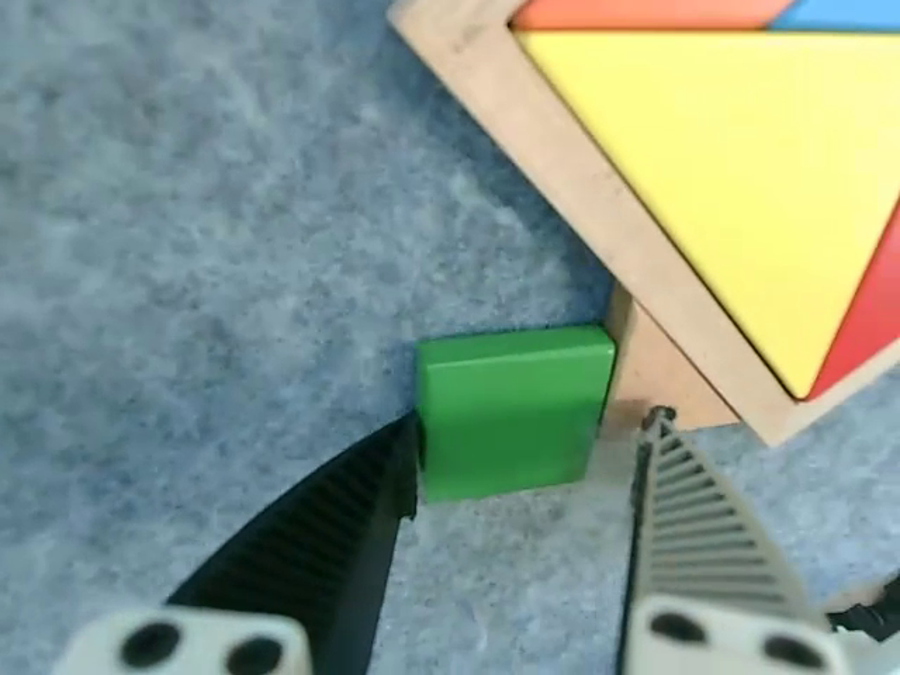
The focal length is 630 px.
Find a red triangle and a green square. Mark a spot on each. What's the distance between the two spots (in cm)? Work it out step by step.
Red triangle: at (869, 326), depth ≈ 11.8 cm
Green square: at (511, 401), depth ≈ 11.4 cm
Gap across the image ≈ 6.8 cm
Depth gap = 11.8 - 11.4 = 0.4 cm
Straight-line distance = √(gap across the image² + depth gap²) = √(6.8² + 0.4²) = 6.8 cm
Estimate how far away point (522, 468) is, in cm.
12.6
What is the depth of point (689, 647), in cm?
7.1
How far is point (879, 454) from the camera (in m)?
0.160
